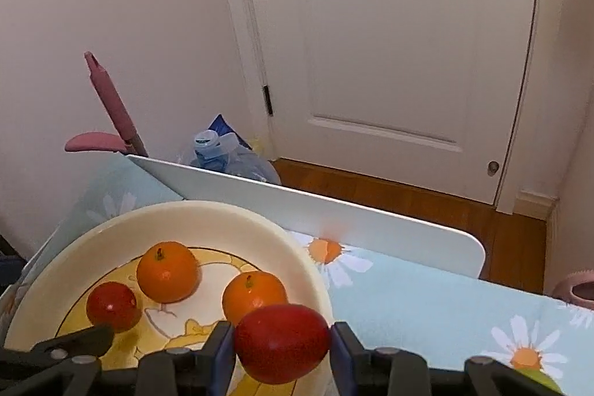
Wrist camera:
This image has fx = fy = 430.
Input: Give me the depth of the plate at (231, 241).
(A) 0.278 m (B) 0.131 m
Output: (A)
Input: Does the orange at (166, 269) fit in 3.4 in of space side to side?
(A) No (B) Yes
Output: (B)
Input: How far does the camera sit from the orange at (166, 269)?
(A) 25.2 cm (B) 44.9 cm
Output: (A)
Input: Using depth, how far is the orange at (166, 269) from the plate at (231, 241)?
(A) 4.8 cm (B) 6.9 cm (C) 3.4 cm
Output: (A)
